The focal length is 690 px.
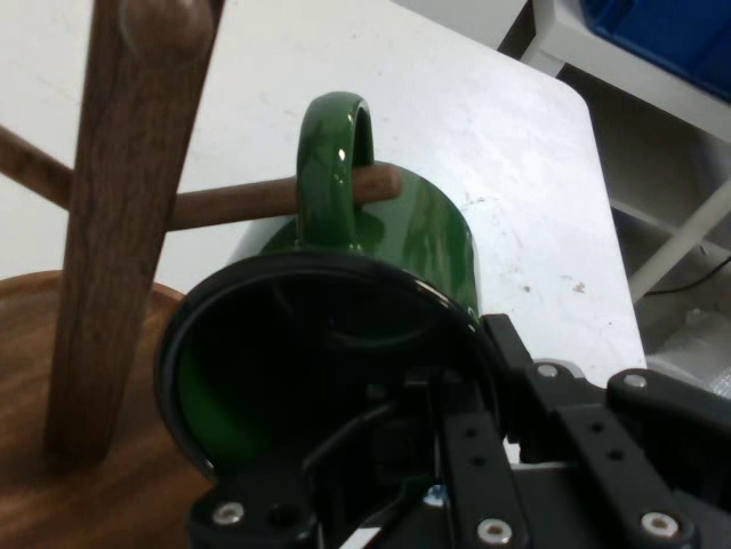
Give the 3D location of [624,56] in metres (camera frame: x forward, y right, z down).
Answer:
(1.023, 0.378, -0.318)

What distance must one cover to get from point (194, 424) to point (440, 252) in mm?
80

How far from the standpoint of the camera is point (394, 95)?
0.536 meters

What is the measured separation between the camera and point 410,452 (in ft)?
0.487

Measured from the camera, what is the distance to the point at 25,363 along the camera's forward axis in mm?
277

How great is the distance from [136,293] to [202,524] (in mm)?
95

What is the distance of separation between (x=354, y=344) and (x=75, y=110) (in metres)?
0.253

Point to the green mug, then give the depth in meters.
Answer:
(428, 235), 0.179 meters

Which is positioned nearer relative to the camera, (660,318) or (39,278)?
(39,278)

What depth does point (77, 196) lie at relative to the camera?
15.7cm

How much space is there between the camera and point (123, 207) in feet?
0.536

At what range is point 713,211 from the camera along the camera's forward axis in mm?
1213

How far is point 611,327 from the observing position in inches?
18.22

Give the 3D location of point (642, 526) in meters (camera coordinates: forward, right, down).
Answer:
(0.091, 0.036, 0.033)

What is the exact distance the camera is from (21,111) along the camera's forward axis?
1.195ft

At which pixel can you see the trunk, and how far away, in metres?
(120, 219), 0.166 metres

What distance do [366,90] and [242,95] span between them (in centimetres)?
10.7

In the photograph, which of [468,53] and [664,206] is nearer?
[468,53]

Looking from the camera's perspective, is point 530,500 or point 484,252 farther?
point 484,252
